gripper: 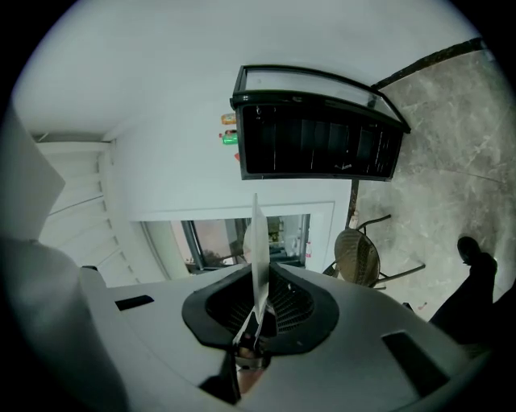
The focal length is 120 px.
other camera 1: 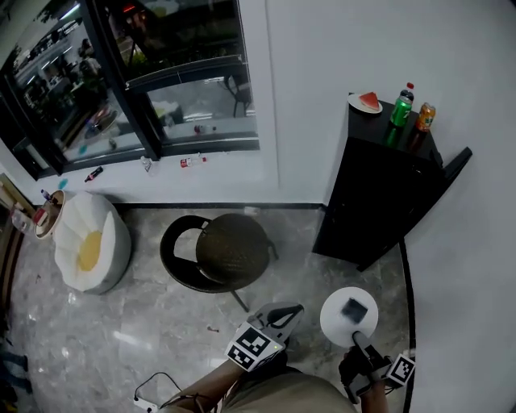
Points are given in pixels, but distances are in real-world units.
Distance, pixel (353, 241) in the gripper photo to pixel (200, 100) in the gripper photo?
I get 140.4 centimeters.

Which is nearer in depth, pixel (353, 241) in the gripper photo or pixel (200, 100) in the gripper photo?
Pretty sure it's pixel (353, 241) in the gripper photo.

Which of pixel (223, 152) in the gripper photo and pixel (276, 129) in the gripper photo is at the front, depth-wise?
Pixel (276, 129) in the gripper photo is nearer.

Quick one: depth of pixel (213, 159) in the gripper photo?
I'd say 86.0 centimeters.

